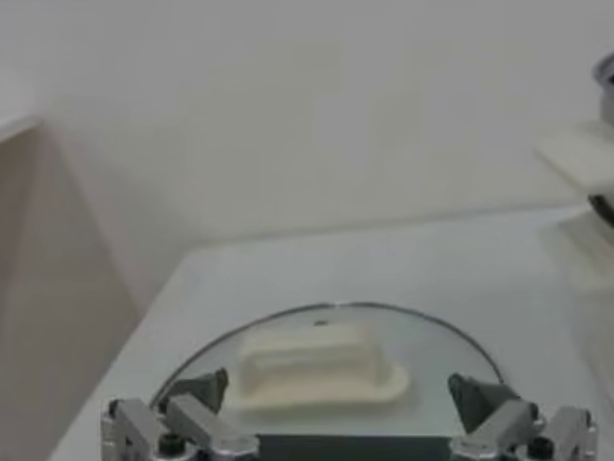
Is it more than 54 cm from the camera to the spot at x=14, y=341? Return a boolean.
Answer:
True
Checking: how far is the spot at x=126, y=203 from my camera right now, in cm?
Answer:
75.8
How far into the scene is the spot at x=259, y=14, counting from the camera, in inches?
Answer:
25.1
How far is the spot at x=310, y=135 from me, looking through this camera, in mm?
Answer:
684
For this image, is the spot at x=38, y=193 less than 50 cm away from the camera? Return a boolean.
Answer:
False
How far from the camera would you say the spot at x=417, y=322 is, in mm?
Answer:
503
